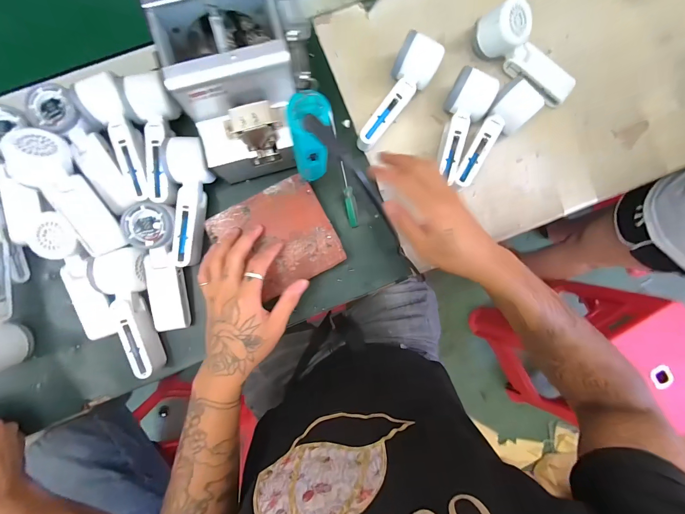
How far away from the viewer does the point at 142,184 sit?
1.288ft

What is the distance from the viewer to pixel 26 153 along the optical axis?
1.124 feet

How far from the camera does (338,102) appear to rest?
0.45 meters

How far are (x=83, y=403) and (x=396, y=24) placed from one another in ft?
2.30

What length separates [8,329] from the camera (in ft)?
1.26

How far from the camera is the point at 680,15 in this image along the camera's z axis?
477mm

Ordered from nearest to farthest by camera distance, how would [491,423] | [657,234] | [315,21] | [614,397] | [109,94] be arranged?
[614,397]
[109,94]
[315,21]
[657,234]
[491,423]

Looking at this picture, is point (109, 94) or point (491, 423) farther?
point (491, 423)

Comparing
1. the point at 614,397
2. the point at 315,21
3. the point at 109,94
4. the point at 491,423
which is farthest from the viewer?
the point at 491,423

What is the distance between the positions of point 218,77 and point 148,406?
0.97 metres

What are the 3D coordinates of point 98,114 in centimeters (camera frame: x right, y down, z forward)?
(-30.6, -17.9, 38.2)

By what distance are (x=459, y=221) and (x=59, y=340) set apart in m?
0.54

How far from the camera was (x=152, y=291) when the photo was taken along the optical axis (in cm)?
40.0

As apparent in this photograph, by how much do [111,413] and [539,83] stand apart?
94.8cm

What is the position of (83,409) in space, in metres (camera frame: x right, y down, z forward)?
(-0.352, 0.207, 0.414)

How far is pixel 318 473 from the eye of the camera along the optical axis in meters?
0.27

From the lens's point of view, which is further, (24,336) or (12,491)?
(24,336)

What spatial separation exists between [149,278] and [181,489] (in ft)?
0.81

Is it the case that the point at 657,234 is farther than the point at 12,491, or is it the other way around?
the point at 657,234

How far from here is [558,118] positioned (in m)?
0.46

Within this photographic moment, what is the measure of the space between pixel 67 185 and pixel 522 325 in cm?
55.8

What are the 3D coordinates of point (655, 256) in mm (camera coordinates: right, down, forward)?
(574, 0, 558)

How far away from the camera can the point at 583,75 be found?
46.4cm
